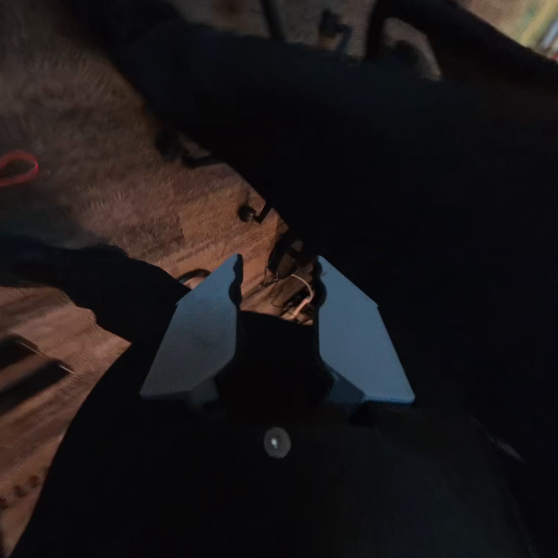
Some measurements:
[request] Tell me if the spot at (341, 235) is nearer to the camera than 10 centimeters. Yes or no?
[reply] No.
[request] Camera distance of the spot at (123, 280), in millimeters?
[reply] 340 millimeters.
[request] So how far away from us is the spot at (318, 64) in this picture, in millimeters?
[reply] 231 millimeters.
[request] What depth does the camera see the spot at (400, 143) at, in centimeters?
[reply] 17.9 centimeters.
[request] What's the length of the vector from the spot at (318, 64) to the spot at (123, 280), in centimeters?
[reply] 35.8 centimeters.
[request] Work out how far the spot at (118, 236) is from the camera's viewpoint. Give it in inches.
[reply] 25.6 inches.
